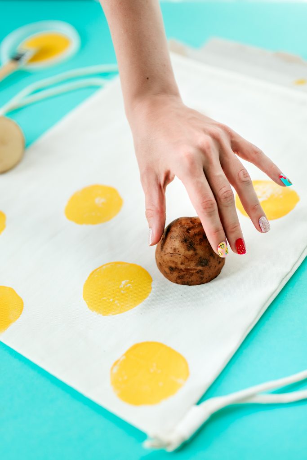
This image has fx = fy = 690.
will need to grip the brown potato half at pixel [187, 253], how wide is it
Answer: About 0.058 m
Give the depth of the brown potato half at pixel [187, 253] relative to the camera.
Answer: About 0.567 m
